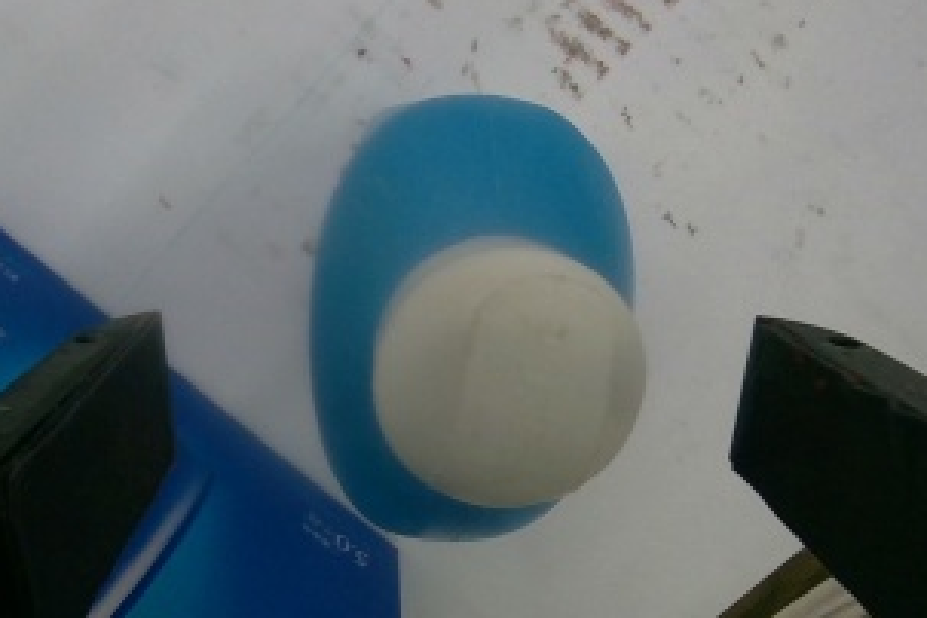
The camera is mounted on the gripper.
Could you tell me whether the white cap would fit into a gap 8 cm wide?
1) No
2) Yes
2) Yes
